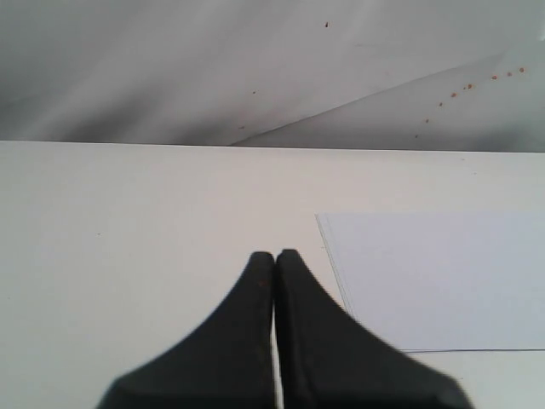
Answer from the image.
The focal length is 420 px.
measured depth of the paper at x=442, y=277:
44.5 centimetres
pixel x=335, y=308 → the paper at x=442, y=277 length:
40.4 centimetres
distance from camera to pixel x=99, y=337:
35.9 centimetres
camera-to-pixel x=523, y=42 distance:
72.4 centimetres
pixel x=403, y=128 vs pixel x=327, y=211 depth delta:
26.8 centimetres
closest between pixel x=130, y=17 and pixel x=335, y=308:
pixel x=335, y=308
